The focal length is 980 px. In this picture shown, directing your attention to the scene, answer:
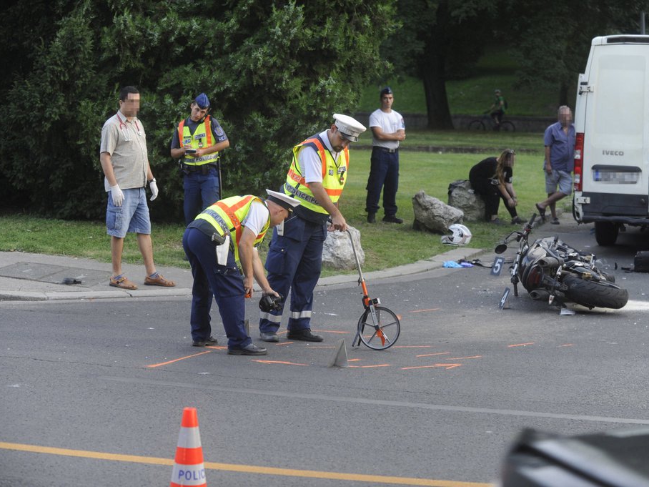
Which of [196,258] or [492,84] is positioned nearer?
[196,258]

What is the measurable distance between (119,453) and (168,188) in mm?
8448

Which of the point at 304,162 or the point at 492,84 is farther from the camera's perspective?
the point at 492,84

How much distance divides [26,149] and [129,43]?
7.14ft

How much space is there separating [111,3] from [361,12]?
3.68 metres

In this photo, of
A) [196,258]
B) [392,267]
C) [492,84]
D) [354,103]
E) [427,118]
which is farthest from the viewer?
[492,84]

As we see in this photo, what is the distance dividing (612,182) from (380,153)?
3688 mm

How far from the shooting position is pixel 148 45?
1369cm

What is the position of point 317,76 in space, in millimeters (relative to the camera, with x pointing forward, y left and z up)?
(14441, 100, 2469)

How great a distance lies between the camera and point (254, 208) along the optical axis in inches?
294

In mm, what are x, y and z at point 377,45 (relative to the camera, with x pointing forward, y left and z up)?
(15279, -821, 3095)

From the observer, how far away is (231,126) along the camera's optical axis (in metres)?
13.6

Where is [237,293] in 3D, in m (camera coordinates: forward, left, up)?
(7.64, 0.68, -0.39)

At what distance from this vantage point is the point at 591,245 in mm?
14311

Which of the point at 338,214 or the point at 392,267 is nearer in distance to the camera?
the point at 338,214

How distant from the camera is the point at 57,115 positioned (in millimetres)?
13100

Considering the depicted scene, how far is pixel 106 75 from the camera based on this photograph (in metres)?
13.5

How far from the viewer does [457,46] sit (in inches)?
1950

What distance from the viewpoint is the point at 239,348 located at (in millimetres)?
7804

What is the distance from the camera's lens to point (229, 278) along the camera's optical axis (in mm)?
7621

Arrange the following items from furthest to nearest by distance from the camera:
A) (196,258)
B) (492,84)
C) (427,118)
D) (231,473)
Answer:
(492,84) → (427,118) → (196,258) → (231,473)

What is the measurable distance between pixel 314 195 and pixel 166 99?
5.78 m

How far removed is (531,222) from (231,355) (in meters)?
4.45
